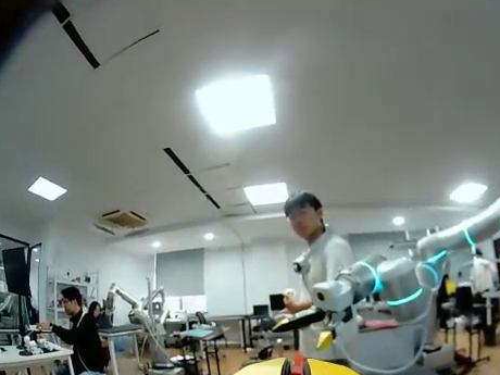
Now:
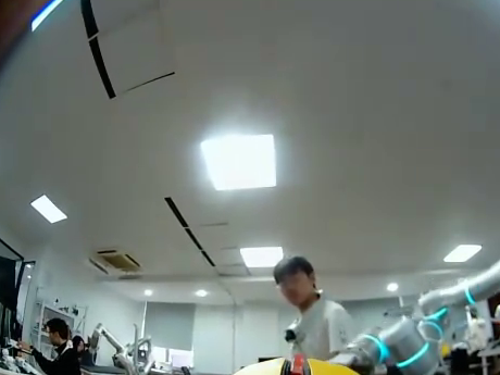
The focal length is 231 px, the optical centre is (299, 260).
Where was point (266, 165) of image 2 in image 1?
[264, 105]
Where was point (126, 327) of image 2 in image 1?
[139, 281]
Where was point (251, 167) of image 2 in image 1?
[249, 108]
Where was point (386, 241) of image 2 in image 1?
[391, 175]
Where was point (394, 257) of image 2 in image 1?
[399, 191]
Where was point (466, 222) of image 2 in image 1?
[472, 161]
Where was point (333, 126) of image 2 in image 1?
[330, 63]
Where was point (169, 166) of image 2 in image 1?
[164, 118]
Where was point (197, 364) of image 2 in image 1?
[210, 307]
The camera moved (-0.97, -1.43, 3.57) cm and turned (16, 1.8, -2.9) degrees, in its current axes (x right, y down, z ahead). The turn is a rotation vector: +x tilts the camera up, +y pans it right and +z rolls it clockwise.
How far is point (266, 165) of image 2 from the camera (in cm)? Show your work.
Same point in image 1: (264, 105)
Lens distortion: too large to triangulate
Depth ≈ 180.6 cm
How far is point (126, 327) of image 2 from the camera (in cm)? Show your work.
Same point in image 1: (139, 281)
Lens distortion: too large to triangulate
Depth ≈ 412.4 cm
